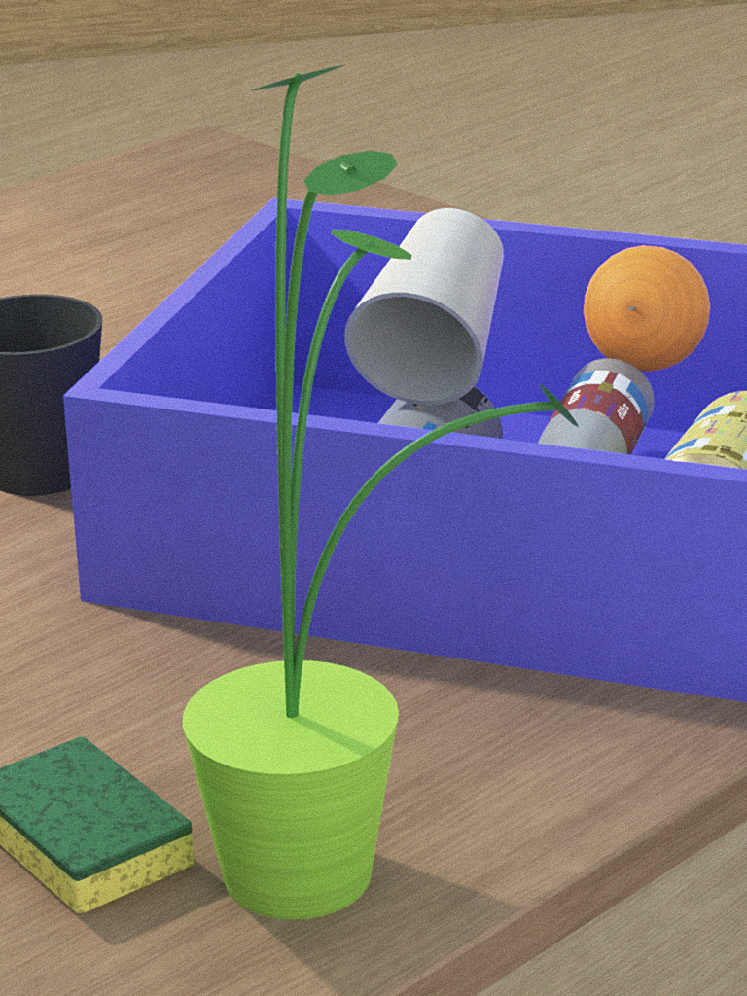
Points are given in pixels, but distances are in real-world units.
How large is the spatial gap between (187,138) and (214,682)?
3.227 ft

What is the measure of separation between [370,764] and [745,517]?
248 millimetres

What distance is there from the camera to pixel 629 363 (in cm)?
141.9

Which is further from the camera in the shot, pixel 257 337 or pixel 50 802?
pixel 257 337

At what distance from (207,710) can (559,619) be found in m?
0.238

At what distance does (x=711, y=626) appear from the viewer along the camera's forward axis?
1.269 metres

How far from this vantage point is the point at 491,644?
1315 mm

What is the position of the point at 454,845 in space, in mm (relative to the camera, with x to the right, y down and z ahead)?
(37, 157, 1177)

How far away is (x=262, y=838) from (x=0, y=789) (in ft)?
0.478

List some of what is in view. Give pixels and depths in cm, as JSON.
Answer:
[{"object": "cup", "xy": [420, 332], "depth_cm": 146.5}]

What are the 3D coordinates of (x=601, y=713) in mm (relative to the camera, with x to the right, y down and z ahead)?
(111, 105, 1275)

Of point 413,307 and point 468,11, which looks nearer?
point 413,307

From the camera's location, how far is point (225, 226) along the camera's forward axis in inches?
74.11

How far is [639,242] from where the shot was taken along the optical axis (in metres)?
1.506

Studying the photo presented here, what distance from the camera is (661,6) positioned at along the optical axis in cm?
477.5

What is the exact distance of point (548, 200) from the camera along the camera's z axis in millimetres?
3903

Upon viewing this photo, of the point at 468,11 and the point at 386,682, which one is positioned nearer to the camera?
the point at 386,682

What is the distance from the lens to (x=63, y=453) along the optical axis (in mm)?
1492
